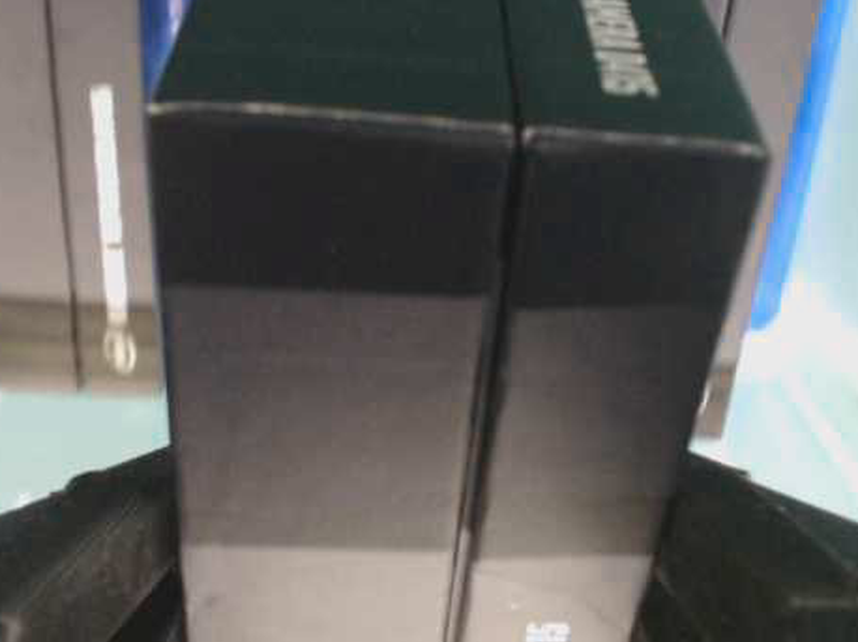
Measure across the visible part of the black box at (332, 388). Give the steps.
Real span ≈ 2.8 cm
Opposite edges: (169, 388), (474, 388)
Span in pixels = 474 − 169 = 305 px
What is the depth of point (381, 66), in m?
0.10
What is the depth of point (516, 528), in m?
0.12
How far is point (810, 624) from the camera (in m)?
0.09
